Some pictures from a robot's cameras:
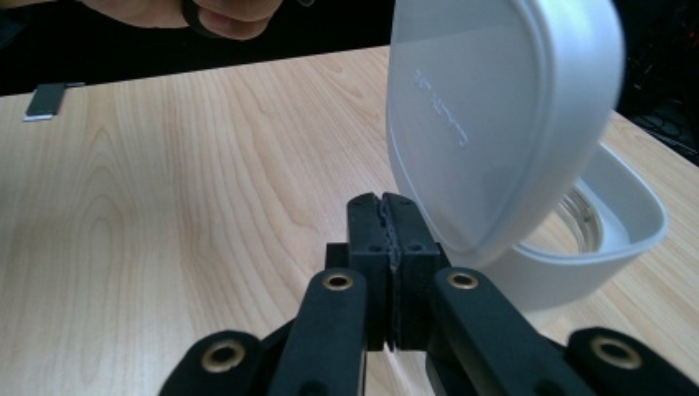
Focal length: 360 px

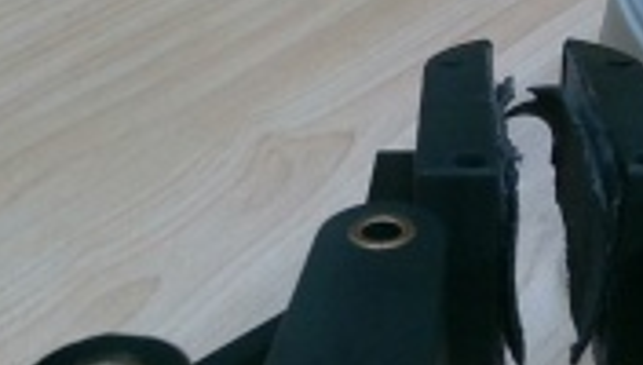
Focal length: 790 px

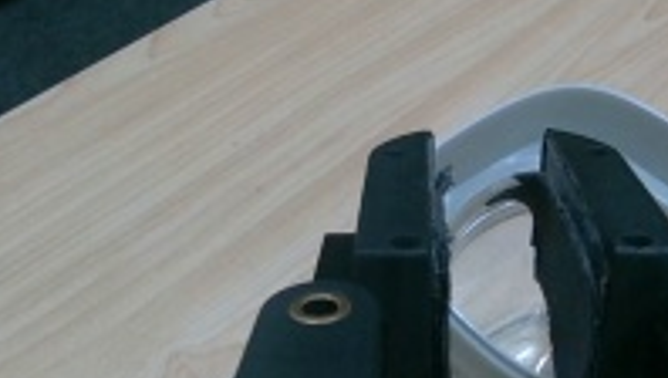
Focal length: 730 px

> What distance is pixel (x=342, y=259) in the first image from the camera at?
The camera is 91 mm from pixel (x=342, y=259) in the first image.
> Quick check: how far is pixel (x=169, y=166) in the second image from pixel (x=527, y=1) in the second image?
They're about 126 mm apart.
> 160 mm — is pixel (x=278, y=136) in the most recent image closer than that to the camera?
no
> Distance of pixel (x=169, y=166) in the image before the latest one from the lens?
About 245 mm.
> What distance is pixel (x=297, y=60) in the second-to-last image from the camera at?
It's about 259 mm away.
